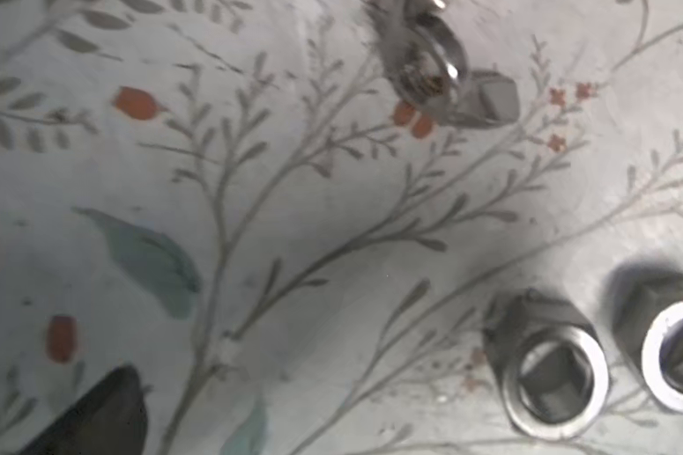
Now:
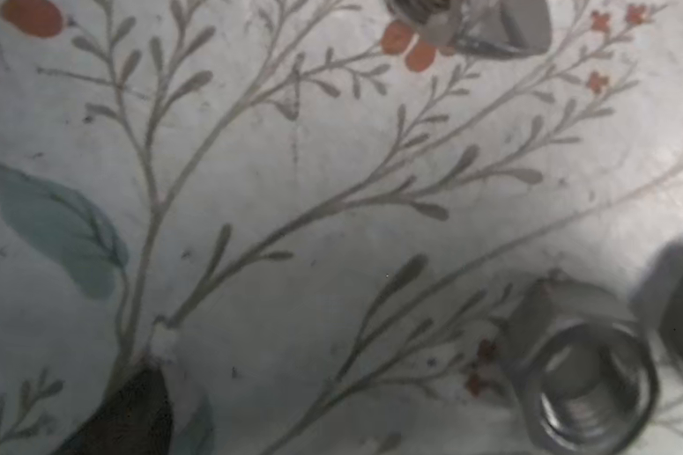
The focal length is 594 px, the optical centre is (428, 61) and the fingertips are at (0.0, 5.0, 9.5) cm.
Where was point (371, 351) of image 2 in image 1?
[388, 357]
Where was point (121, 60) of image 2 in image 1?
[200, 135]
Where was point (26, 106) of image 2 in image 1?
[130, 171]
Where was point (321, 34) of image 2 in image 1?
[347, 112]
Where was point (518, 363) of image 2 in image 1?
[503, 365]
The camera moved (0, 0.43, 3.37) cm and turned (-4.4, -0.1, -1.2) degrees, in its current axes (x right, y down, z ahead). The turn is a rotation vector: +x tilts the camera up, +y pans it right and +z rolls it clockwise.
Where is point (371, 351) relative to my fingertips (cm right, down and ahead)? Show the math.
Match in image 1: (388, 357)
Lens distortion: small, but non-square pixels can throw off triangulation
Estimated depth ~ 10.2 cm
Right of the camera ~ -1.0 cm
Down from the camera ~ 4.7 cm
Offset = (right, down, depth) - fingertips = (-1.0, 4.7, 10.2) - (0.0, 5.0, 9.5) = (-1.0, -0.3, 0.7) cm
Between the fingers? maybe
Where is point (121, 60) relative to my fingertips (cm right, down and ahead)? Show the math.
Match in image 1: (200, 135)
Lens distortion: small
Without the rotation = (200, 135) rotated by (4.4, 0.1, 1.2) degrees = (202, 84)
Parallax in x = 202 - 121 = 81 px
Pixels from centre = 202 - 428 = -226 px
Depth = (focal length * move right - pixels from centre * move ahead) / parallax = (594 * 0 - (-226) * 3.37) / 81 = (0 - (-761.62)) / 81 = 761.62 / 81 = 9.4 cm
Right of the camera = (x - centre x) * depth / focal length = (121 - 428) * 9.4 / 594 = -4.9 cm
Down from the camera = (y - centre y) * depth / focal length = (60 - 61) * 9.4 / 594 = 0.0 cm
Offset = (right, down, depth) - fingertips = (-4.9, 0.0, 9.4) - (0.0, 5.0, 9.5) = (-4.9, -5.0, -0.1) cm
Between the fingers? no
